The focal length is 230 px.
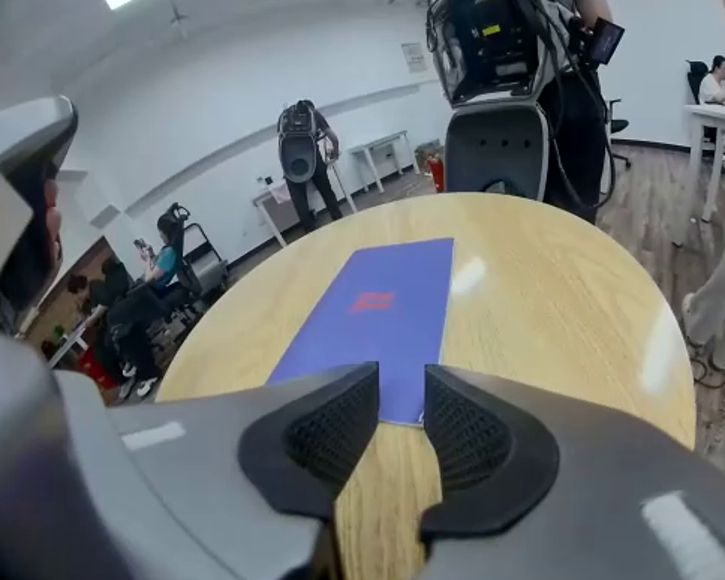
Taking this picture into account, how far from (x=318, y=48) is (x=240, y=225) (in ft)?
23.467

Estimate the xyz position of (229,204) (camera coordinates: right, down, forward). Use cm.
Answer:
(-475.2, -283.6, 739.2)

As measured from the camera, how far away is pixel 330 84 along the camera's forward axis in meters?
6.647

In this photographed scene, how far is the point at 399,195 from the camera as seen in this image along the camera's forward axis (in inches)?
285.62

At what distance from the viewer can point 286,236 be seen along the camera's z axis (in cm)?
829.4

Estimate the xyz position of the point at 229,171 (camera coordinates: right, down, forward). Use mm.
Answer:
(-4670, -3845, 6877)

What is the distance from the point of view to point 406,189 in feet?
24.700

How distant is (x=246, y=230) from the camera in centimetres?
803.7

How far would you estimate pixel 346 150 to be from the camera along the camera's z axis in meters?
8.175

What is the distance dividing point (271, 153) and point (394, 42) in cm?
727.8

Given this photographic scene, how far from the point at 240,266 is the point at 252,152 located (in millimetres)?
4041

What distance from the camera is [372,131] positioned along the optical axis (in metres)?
8.240

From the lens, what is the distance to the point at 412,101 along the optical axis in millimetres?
8256

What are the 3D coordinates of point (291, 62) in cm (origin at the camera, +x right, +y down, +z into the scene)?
(-284.7, -770.2, 570.9)

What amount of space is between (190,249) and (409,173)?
30.345 ft

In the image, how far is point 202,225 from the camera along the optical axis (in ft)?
23.871

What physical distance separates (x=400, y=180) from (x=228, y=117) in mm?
6773

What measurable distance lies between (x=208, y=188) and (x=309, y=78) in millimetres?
5233
